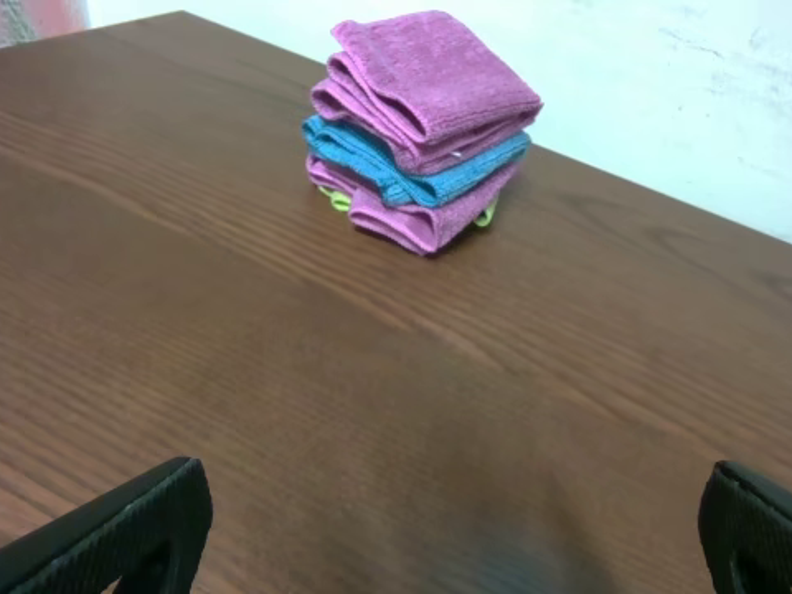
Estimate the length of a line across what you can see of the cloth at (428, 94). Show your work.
Actual span ≈ 13.5 cm
Edges: (334, 30), (499, 142)
Apparent span = √((499 − 334)² + (142 − 30)²) = 199 px
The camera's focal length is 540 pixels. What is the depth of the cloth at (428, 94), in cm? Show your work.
Depth = focal length × actual span / apparent span = 540 × 13.5 / 199 = 36.6 cm
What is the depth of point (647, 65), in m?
0.548
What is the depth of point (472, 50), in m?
0.405
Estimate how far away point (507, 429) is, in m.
0.298
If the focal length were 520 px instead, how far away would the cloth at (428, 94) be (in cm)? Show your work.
Depth = focal length × actual span / apparent span = 520 × 13.5 / 199 = 35.3 cm
